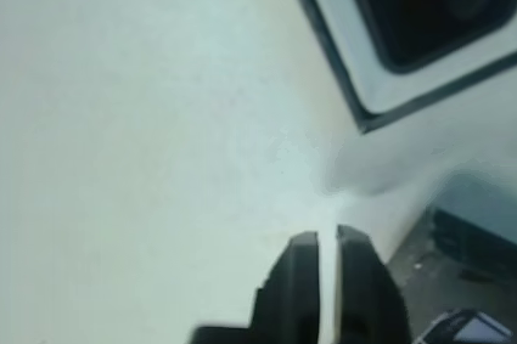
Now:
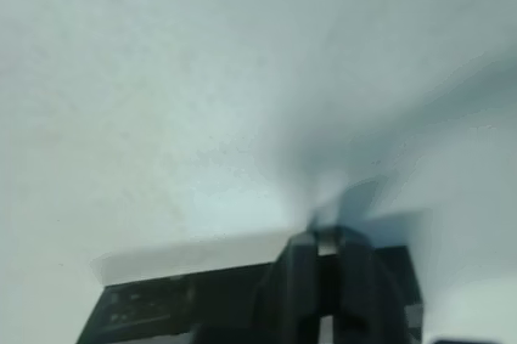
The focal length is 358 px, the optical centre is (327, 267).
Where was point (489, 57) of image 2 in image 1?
out of view
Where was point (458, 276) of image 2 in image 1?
out of view
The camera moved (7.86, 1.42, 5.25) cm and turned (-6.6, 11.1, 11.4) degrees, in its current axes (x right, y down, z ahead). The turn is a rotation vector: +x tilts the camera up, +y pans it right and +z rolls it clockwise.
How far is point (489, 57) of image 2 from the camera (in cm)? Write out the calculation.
Match in image 1: out of view, so can't triangulate
Depth ≈ 8.4 cm
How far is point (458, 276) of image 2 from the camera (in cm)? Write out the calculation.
Match in image 1: out of view, so can't triangulate
Depth ≈ 14.0 cm
